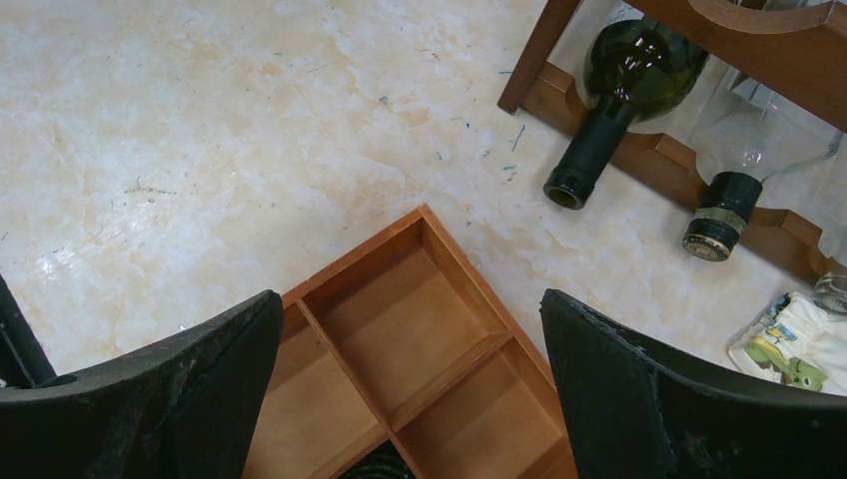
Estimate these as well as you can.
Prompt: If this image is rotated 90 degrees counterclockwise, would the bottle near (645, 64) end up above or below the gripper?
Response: above

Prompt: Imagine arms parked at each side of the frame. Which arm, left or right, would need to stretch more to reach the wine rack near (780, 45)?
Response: left

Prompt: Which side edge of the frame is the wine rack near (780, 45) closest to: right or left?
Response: right

